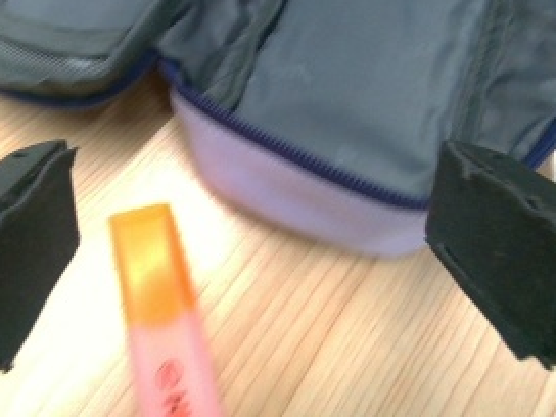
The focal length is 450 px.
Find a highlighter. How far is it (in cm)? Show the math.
Location: (164, 326)
Edge pixels: (125, 322), (197, 308)
Apparent size = sqrt((197 - 125)**2 + (322 - 308)**2) = 73 px
Real size ~ 2.4 cm
Depth = focal length * real size / apparent size = 450 * 2.4 / 73 = 14.8 cm
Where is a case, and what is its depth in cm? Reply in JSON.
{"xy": [323, 39], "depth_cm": 19.6}
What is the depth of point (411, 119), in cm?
17.5
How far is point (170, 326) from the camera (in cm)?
14.3
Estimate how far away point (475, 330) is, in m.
0.156
